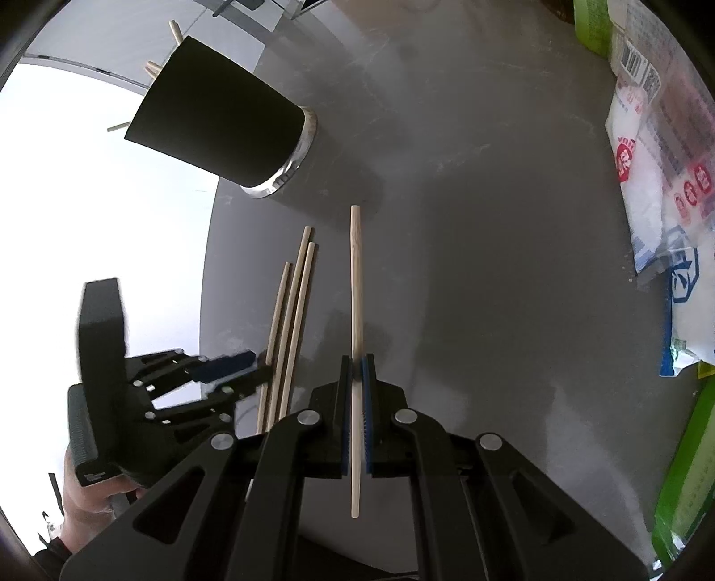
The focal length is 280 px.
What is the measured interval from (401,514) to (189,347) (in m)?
1.434

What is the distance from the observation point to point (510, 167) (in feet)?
0.451

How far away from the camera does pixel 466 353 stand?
14.5 cm

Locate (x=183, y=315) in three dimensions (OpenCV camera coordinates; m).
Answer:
(-0.890, 0.098, 1.230)

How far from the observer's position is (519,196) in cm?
13.5

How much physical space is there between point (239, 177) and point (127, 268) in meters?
1.201

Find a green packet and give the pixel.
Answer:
(683, 469)

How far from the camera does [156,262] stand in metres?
1.101

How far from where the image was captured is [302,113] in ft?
0.759

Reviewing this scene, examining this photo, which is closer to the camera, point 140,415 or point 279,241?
point 140,415

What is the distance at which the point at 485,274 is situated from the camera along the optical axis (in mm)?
144

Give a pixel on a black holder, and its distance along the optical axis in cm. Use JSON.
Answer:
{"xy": [214, 130], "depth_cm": 17.2}

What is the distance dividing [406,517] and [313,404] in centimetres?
14.2

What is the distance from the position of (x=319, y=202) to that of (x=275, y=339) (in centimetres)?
12.2

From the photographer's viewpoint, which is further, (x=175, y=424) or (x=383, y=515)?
(x=383, y=515)

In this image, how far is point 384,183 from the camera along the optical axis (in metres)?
0.187

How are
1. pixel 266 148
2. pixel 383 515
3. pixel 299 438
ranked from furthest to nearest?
pixel 266 148 > pixel 383 515 > pixel 299 438

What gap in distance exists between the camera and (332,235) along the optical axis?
0.207 m

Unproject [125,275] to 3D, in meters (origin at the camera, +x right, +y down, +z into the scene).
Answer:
(-1.077, -0.098, 0.954)
